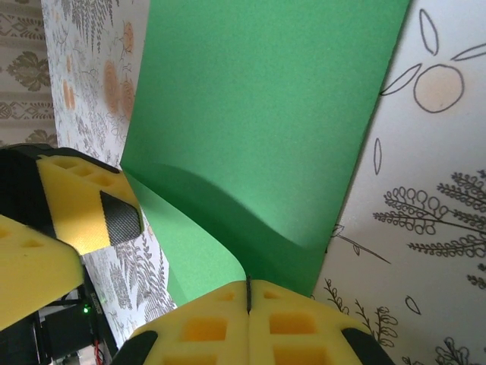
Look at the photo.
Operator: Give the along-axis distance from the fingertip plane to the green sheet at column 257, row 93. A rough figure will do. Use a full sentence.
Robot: Looking down the gripper's axis, the fingertips are behind the green sheet at column 257, row 93 by 0.03m.
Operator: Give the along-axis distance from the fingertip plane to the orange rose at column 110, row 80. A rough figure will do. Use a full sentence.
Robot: Looking down the gripper's axis, the fingertips are behind the orange rose at column 110, row 80 by 0.17m.
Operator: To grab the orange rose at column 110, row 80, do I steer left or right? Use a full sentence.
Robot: Compared with the jaws, the orange rose at column 110, row 80 is off to the left.
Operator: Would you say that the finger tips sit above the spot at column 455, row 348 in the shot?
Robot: Yes.
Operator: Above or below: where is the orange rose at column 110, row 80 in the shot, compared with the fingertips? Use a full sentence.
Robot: The orange rose at column 110, row 80 appears above the fingertips in the shot.
